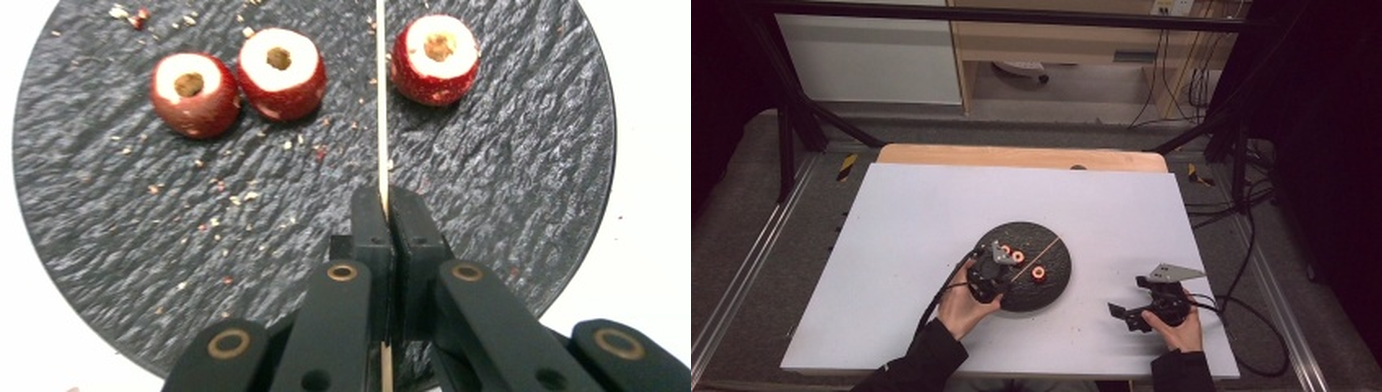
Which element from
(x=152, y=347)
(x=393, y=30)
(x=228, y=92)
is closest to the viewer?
(x=152, y=347)

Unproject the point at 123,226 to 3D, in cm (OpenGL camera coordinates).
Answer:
(-7.4, -1.0, -11.6)

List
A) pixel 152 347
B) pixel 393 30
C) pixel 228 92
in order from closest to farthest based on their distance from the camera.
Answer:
pixel 152 347 → pixel 228 92 → pixel 393 30

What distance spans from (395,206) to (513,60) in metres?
0.087

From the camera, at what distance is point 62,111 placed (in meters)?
0.125

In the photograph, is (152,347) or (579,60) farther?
(579,60)

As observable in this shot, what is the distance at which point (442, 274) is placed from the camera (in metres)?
0.070

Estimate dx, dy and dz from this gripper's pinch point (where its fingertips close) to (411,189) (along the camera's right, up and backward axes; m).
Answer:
(0.014, 0.010, -0.014)

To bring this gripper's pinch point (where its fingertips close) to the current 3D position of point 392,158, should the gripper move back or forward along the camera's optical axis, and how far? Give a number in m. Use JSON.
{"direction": "forward", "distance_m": 0.018}

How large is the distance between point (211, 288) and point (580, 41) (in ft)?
0.517

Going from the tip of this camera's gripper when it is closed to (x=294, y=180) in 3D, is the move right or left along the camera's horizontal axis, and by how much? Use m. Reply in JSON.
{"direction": "left", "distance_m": 0.028}

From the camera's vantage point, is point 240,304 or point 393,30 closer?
point 240,304

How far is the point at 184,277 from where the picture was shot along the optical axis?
11.3cm

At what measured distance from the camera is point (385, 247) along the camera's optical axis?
3.06 inches

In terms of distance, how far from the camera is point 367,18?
0.148 meters

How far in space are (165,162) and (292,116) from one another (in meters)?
0.049

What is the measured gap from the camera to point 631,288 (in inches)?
5.02

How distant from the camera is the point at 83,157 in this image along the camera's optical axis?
0.122 m

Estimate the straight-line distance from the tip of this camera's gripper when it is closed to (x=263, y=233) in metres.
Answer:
0.039

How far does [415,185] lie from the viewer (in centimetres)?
12.8

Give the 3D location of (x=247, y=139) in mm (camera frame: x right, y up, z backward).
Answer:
(-37, 21, -133)

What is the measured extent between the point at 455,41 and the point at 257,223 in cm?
9.4

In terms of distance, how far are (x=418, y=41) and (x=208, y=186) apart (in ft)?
0.296

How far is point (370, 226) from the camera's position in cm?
8.6

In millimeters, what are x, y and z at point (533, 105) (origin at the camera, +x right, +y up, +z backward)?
(69, 34, -130)
